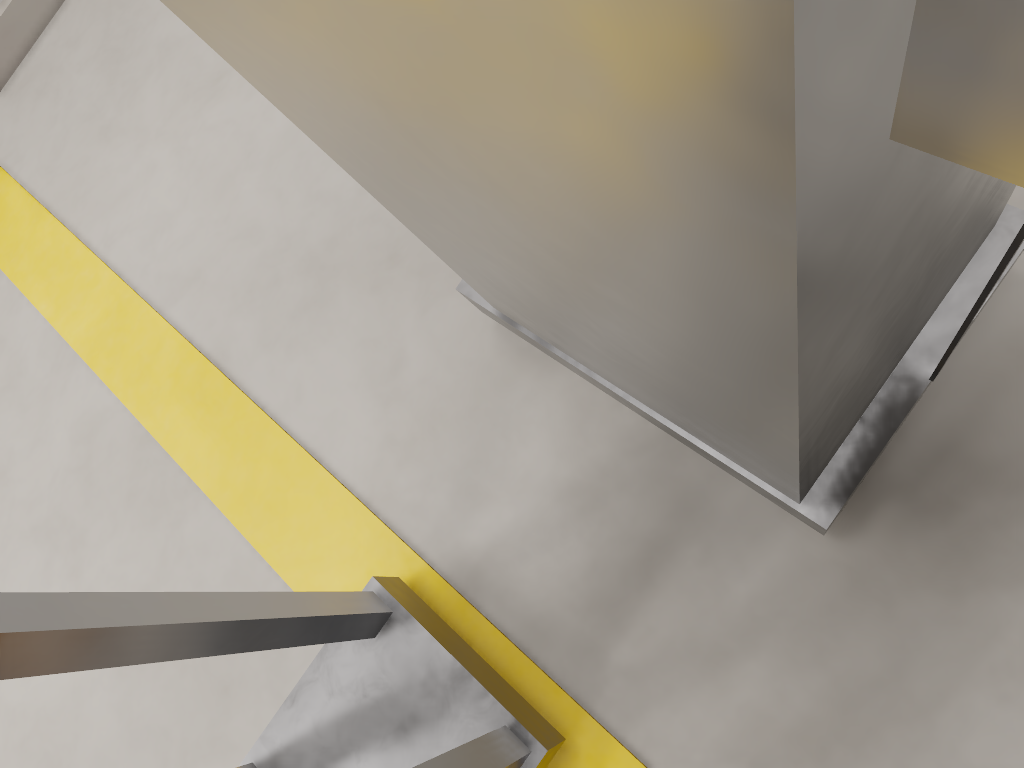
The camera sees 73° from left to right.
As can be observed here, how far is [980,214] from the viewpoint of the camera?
779mm

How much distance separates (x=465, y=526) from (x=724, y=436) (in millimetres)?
704

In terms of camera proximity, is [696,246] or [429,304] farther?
[429,304]

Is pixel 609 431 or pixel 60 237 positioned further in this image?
pixel 60 237

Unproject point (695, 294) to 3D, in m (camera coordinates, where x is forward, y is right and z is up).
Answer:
(0.408, 0.107, 0.052)

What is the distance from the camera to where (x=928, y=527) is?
1.149 metres

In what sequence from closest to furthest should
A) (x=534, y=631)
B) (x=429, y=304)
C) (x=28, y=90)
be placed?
(x=534, y=631), (x=429, y=304), (x=28, y=90)

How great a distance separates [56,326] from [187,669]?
3.808ft

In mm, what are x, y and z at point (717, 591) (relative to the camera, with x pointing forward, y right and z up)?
(1242, 366, -370)

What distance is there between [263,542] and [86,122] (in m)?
1.690

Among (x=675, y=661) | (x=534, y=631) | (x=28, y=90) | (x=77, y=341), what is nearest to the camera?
(x=675, y=661)

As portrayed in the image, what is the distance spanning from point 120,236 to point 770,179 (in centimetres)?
232.3

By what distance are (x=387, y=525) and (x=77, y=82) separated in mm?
2070

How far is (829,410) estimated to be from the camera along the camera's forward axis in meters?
0.669

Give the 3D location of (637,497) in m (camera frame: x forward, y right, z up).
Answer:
(1.338, 0.241, -0.218)

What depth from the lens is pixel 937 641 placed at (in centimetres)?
110.3

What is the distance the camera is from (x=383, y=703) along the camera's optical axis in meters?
1.270

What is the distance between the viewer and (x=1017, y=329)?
117.7 cm

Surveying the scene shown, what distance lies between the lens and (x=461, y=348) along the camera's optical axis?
61.94 inches

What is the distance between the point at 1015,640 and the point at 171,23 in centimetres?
279.0

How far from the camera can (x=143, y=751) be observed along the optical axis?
1.603m

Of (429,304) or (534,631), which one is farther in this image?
(429,304)

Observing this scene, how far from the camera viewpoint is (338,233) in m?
1.803
